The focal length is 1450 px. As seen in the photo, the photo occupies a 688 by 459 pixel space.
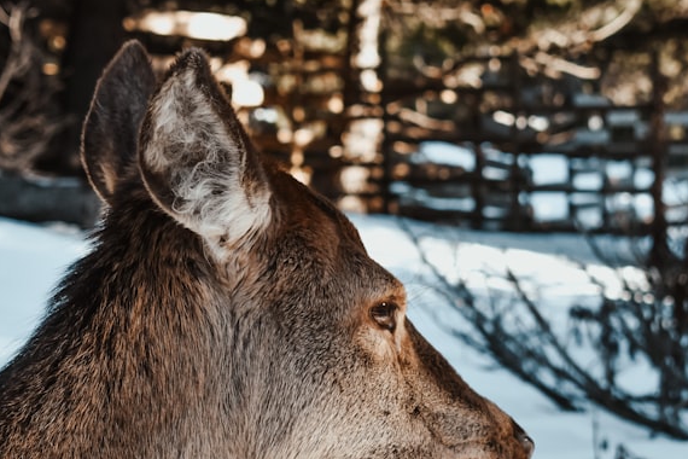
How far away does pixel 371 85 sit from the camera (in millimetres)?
24859

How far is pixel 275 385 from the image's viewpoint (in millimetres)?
2804

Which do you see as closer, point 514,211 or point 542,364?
point 542,364

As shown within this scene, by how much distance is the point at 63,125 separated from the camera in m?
19.0

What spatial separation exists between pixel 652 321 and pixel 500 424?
5.01 meters

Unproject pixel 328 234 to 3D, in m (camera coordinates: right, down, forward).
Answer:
(-0.03, 0.01, 2.93)

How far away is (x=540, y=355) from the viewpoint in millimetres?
7998

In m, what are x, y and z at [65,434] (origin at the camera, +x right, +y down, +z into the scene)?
(-0.50, 0.36, 2.57)

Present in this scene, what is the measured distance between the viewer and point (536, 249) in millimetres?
17697

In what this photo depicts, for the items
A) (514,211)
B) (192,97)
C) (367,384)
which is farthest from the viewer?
(514,211)

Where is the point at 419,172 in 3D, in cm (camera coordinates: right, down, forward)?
(118, -90, 2275)

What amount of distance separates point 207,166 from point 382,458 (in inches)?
31.2

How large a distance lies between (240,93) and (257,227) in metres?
19.3

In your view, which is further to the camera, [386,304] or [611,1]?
[611,1]

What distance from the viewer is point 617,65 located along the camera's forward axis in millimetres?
37815

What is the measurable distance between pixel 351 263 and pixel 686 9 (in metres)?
22.0

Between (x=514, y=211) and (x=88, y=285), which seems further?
(x=514, y=211)

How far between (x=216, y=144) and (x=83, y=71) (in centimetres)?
1794

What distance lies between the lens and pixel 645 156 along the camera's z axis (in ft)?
65.4

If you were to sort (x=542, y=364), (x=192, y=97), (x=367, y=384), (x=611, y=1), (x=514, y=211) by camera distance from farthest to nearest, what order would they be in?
(x=611, y=1) > (x=514, y=211) > (x=542, y=364) > (x=367, y=384) > (x=192, y=97)

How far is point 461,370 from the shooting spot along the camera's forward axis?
8986 mm

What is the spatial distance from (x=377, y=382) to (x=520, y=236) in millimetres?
17410

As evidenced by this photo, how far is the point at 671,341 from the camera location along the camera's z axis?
7.74 metres
